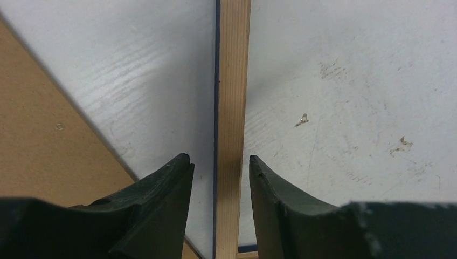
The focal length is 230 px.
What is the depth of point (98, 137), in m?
0.144
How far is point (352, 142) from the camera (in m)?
0.181
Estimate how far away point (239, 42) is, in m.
0.127
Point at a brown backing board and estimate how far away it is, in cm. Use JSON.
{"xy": [232, 36], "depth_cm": 12.5}
